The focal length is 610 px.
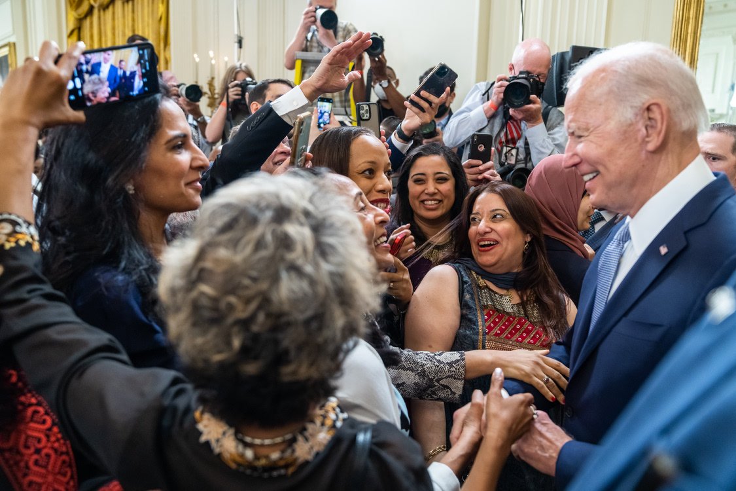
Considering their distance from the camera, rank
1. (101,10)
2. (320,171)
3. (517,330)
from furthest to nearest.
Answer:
(101,10) → (517,330) → (320,171)

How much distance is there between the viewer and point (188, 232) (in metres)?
1.48

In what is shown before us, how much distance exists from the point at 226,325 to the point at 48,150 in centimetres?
87

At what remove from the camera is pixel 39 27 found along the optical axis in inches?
326

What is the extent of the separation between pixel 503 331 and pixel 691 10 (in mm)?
3560

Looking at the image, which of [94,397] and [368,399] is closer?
[94,397]

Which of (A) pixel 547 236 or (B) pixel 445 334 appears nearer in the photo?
(B) pixel 445 334

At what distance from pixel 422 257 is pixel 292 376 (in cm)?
174

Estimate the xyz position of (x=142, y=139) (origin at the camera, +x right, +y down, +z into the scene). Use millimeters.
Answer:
(-495, -233, 1348)

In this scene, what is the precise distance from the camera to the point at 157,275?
1.22 metres

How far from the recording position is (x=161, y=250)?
1.42m

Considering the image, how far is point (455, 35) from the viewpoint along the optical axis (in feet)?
17.5

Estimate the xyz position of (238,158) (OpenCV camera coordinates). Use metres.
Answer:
(-0.39, -0.26, 1.86)

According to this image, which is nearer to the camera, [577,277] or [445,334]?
[445,334]

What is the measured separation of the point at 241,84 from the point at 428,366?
9.14 ft

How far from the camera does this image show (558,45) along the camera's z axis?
15.0ft

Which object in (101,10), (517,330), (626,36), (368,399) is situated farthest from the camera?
(101,10)

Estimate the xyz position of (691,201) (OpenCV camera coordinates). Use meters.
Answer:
(0.68, -0.09, 1.28)

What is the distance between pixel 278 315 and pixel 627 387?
863 mm

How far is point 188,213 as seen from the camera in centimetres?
181

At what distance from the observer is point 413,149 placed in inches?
111

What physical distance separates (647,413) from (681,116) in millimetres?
859

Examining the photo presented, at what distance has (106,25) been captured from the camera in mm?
8539
